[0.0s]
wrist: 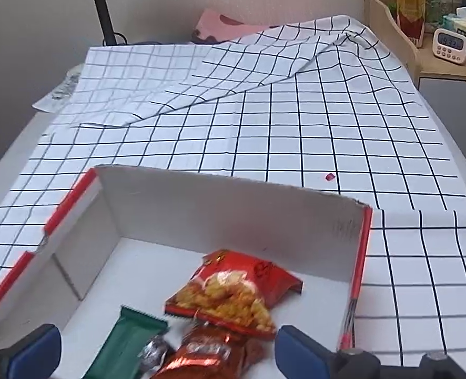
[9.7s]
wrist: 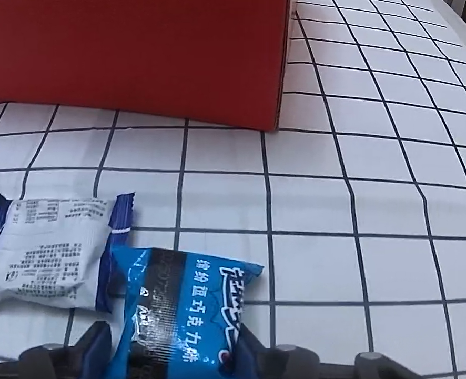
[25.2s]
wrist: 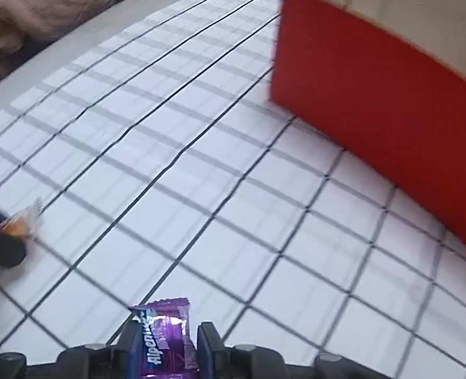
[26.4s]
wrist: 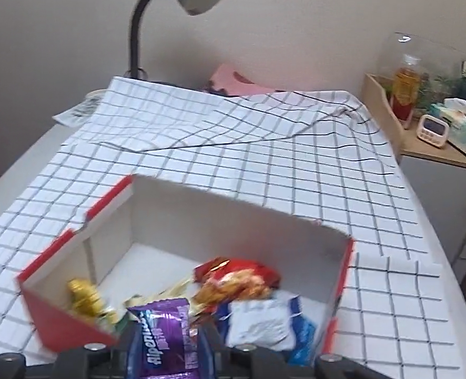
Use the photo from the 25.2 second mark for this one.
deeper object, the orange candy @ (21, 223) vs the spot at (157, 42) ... The spot at (157, 42)
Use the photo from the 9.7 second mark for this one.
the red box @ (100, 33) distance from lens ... 20cm
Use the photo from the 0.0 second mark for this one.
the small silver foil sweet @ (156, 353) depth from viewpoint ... 31cm
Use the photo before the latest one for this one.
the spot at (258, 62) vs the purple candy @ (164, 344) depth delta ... 24cm
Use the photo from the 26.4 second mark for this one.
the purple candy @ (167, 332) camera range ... 14cm
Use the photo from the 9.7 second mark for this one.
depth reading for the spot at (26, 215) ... 18cm
